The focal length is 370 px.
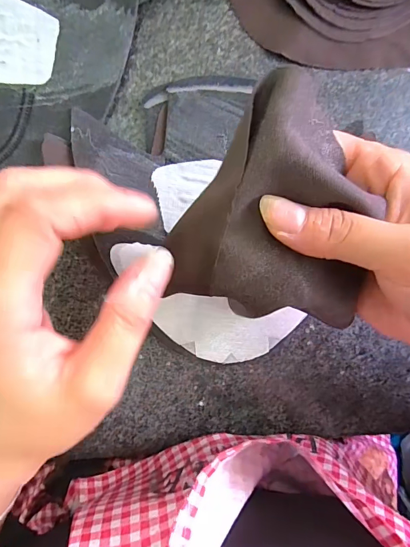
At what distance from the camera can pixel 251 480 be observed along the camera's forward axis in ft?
0.672

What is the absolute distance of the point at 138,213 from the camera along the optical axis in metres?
0.150

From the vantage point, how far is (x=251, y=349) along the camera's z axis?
256 millimetres

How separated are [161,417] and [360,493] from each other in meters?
0.132

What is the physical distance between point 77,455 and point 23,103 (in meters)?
0.240

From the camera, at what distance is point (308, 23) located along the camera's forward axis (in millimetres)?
245

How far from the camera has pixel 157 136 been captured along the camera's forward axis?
243mm

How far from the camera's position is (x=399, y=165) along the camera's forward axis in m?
0.161

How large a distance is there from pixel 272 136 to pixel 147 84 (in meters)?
0.134

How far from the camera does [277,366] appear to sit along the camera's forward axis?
0.875 ft

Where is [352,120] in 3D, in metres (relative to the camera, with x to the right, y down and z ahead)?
(0.103, -0.107, 0.257)

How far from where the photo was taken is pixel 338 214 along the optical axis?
0.503ft

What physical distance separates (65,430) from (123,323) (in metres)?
0.052

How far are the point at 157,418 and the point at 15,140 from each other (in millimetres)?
209

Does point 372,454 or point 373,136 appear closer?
point 373,136

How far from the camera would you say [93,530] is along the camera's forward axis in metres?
0.179

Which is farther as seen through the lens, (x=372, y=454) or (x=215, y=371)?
(x=372, y=454)

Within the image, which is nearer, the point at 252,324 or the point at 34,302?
the point at 34,302

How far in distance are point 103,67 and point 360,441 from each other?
1.179ft

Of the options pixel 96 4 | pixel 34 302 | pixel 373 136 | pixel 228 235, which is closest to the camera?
pixel 34 302

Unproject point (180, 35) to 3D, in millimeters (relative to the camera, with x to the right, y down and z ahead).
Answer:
(-16, -158, 244)

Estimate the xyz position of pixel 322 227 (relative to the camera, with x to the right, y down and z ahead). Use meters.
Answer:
(0.049, -0.019, 0.152)

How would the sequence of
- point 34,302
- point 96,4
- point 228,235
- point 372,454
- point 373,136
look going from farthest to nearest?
point 372,454 → point 373,136 → point 96,4 → point 228,235 → point 34,302
